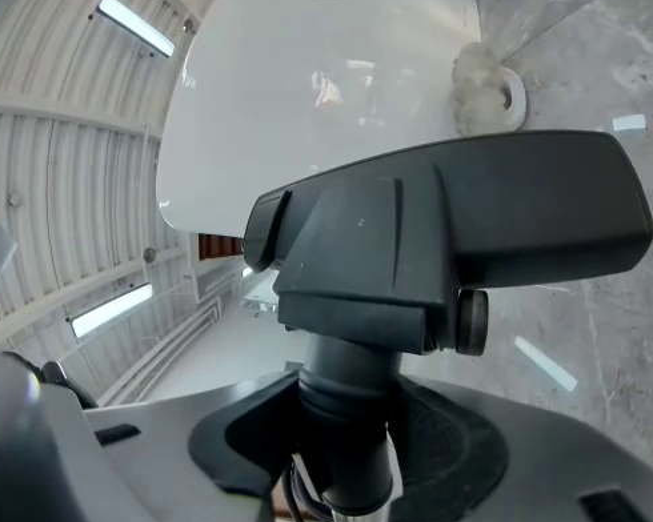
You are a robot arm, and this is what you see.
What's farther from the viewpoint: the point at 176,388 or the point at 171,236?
the point at 171,236
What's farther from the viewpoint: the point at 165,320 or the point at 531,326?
the point at 165,320
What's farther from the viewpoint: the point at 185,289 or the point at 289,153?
the point at 185,289
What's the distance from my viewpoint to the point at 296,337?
12.6 feet
